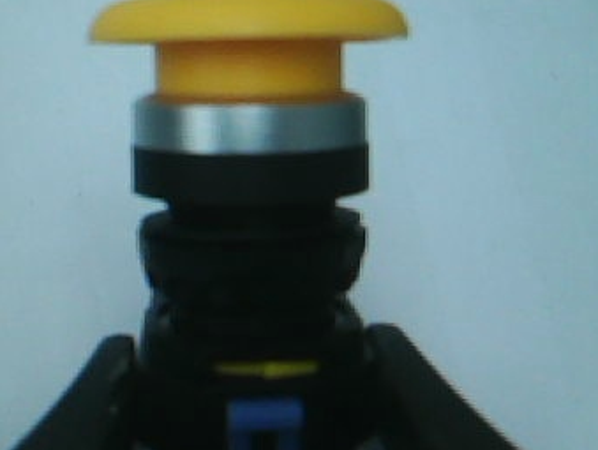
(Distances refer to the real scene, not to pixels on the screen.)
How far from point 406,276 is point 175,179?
0.17m

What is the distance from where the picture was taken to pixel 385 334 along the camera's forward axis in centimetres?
11.1

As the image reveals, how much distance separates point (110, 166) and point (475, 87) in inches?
4.36

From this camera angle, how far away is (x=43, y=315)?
0.25 m

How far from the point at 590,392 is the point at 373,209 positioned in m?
0.08

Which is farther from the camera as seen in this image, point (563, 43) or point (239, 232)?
point (563, 43)

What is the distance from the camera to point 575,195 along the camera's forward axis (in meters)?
0.26

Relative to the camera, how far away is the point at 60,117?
0.25 metres

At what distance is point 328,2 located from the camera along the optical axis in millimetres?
89

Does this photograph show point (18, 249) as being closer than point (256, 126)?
No

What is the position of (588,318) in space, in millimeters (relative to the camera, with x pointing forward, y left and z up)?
(264, -84, -27)

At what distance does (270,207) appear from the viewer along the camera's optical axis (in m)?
0.09

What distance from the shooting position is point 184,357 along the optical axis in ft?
0.31

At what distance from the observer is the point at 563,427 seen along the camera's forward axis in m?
0.26

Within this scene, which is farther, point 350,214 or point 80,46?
point 80,46

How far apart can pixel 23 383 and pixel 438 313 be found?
12.1cm

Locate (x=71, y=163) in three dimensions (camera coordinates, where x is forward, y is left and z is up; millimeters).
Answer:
(249, 66, 18)

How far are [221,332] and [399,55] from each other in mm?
180

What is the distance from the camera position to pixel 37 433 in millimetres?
87

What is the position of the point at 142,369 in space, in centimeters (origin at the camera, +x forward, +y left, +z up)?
(9.8, 1.8, -1.6)
